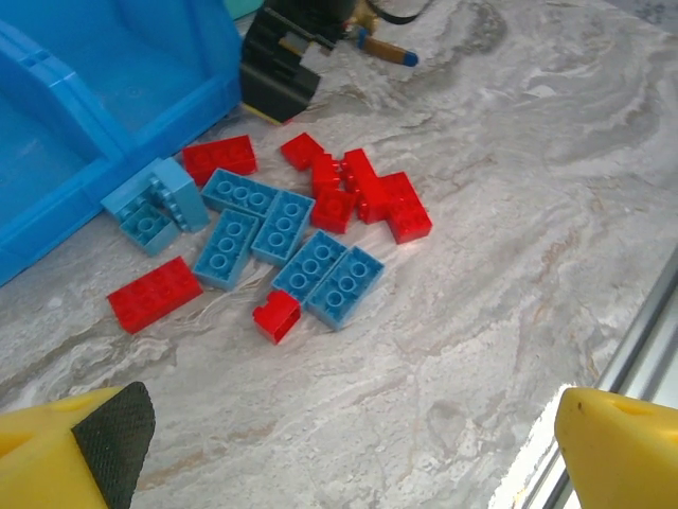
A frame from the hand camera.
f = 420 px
Toward which side of the image, left or right, must the red lego near (167,286) move to be horizontally centred? -> right
The light blue brick near (337,296) stays where it is. Does the red lego near (167,286) need to be moved left or right to reach it? -> right
